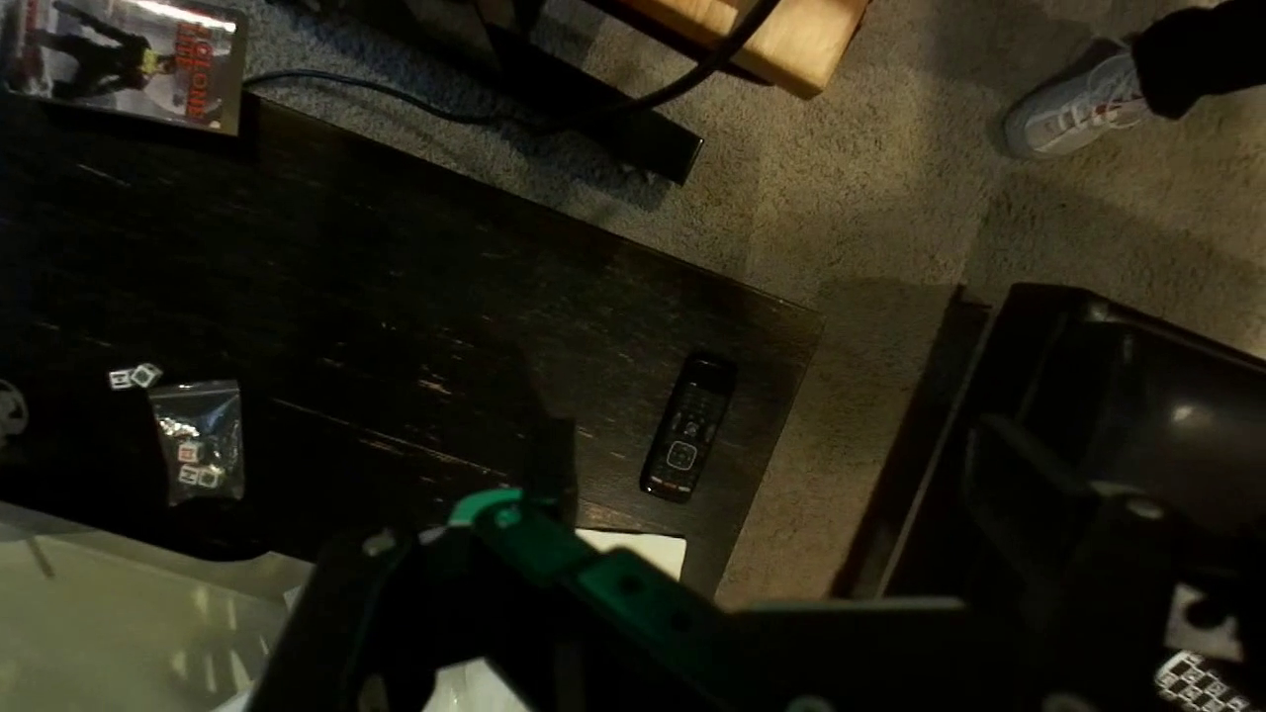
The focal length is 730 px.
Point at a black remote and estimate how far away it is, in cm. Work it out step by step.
Position in the image: (690, 427)
Edge pixels: (661, 498), (717, 355)
Size in pixels = √((717 − 661)² + (498 − 355)²) = 154 px
True size ≈ 16.1 cm
Distance = focal length × true size ÷ size in pixels = 730 × 16.1 ÷ 154 = 76.3 cm
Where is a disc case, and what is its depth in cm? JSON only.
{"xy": [129, 64], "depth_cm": 62.7}
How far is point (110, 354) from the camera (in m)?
0.693
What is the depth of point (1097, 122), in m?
1.072
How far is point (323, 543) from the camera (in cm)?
73.9
